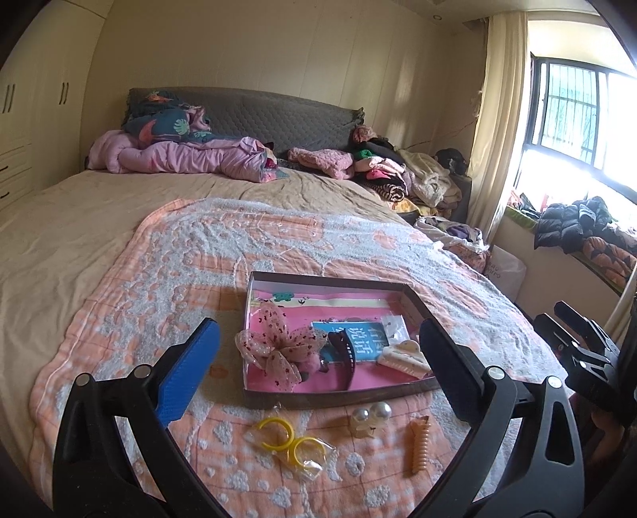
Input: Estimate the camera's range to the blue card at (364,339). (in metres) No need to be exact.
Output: 0.35 m
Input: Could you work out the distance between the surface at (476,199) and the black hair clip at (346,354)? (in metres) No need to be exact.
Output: 1.91 m
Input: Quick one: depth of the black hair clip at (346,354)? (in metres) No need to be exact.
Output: 0.30 m
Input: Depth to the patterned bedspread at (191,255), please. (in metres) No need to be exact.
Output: 0.46 m
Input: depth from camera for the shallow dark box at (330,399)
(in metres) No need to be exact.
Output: 0.23 m
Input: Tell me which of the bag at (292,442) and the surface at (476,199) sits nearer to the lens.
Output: The bag at (292,442)
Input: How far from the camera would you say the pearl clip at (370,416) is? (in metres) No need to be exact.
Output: 0.21 m
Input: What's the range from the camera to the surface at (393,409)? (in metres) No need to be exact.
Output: 0.25 m
